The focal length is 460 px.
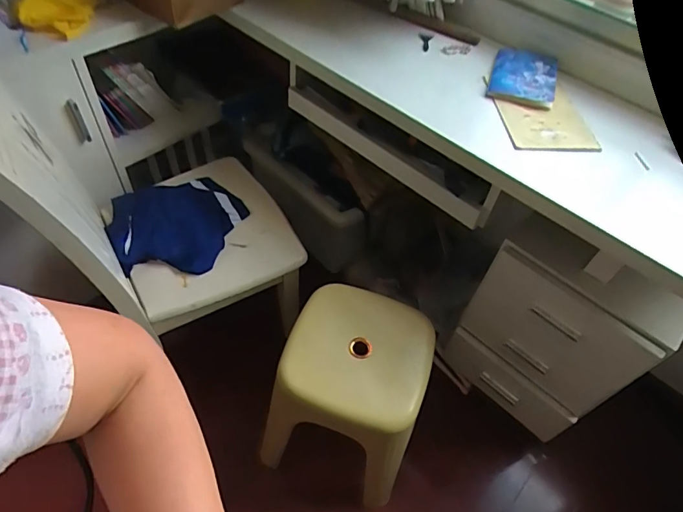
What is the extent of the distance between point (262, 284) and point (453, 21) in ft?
2.695

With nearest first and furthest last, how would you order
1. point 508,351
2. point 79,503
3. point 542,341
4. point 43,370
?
1. point 43,370
2. point 79,503
3. point 542,341
4. point 508,351

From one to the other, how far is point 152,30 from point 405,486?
134.9 centimetres

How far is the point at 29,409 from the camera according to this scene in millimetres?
223

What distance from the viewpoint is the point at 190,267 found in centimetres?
107.7

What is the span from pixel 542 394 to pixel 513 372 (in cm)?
8.2

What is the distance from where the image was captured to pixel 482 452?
1.370m

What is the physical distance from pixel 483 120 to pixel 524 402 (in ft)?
2.408

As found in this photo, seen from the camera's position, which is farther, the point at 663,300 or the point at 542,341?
the point at 542,341

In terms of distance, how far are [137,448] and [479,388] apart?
1.201 metres

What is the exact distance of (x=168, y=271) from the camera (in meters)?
1.072

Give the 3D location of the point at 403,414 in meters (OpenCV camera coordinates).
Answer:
(0.119, 0.303, 0.883)

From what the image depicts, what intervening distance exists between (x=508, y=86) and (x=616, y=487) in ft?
3.920

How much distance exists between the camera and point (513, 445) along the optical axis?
1.377 meters

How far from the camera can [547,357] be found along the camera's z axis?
1.063 m

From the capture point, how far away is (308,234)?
4.849 ft

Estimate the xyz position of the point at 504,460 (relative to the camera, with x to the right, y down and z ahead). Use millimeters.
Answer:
(483, 608, 1370)

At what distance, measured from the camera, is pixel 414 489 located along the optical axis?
1.327 metres

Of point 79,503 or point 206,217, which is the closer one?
point 79,503

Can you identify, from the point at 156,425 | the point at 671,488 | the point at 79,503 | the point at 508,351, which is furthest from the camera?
the point at 671,488

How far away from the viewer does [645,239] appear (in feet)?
4.252

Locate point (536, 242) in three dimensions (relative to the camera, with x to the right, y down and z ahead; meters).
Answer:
(0.456, -0.031, 1.080)

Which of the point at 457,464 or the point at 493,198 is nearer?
the point at 493,198
